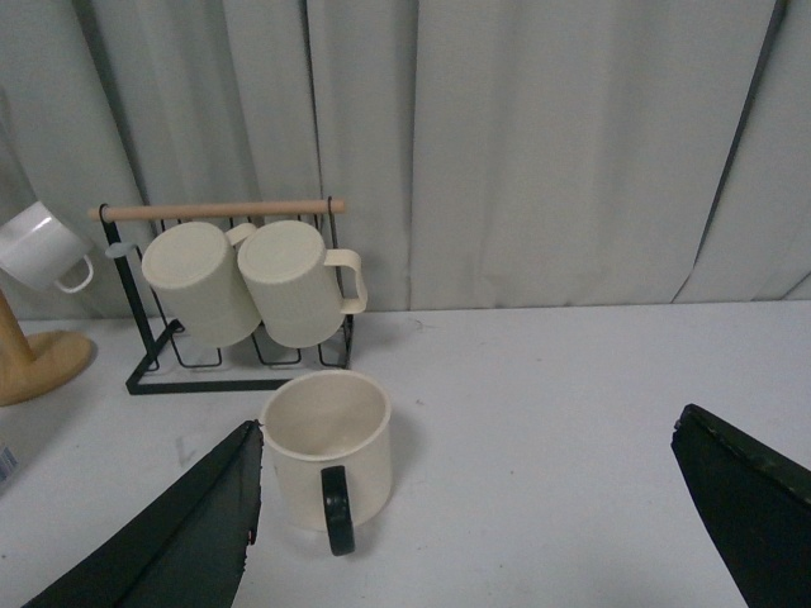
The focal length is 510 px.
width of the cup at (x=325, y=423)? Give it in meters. My estimate is 0.081 meters.
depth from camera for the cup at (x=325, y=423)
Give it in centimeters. It's 42.7 centimeters away.
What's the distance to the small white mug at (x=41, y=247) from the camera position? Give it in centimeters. 47.8 centimeters or so.
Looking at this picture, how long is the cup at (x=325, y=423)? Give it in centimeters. Probably 11.8 centimeters.
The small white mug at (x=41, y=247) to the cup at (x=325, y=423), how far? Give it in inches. It comes to 12.8 inches.
